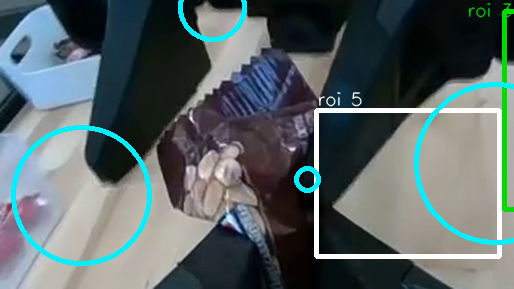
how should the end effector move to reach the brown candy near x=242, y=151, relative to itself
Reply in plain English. Reaching the brown candy near x=242, y=151 means the fingers travel 9 millimetres left, 21 millimetres up and 8 millimetres back.
